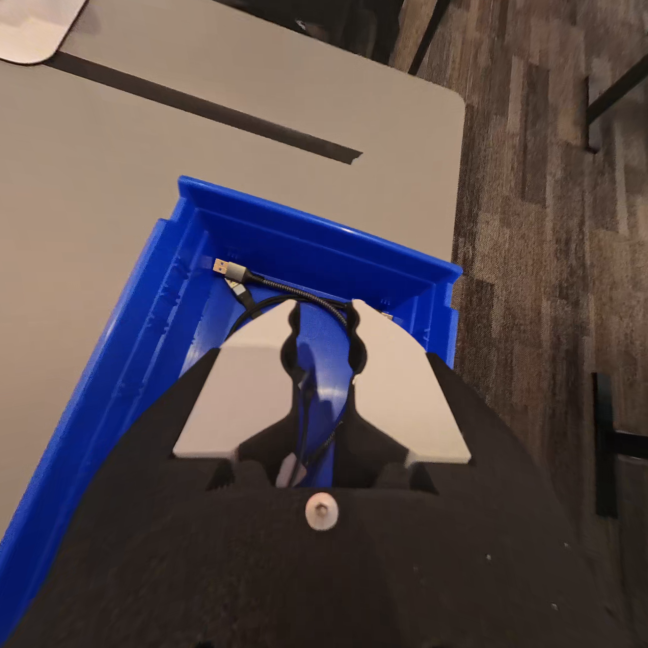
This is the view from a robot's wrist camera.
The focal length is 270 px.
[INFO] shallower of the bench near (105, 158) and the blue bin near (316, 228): The blue bin.
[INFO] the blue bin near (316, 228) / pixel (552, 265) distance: 62.8 inches.
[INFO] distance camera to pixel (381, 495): 2.0 inches.
